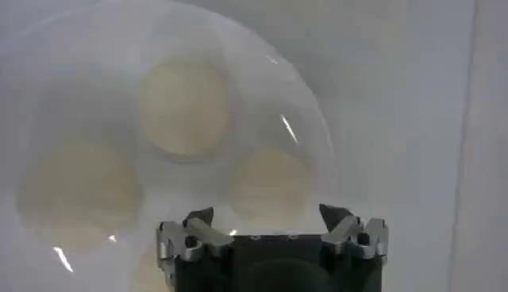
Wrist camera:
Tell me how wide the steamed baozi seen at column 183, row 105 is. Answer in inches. 2.9 in
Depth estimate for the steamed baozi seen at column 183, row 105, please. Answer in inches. 9.0 in
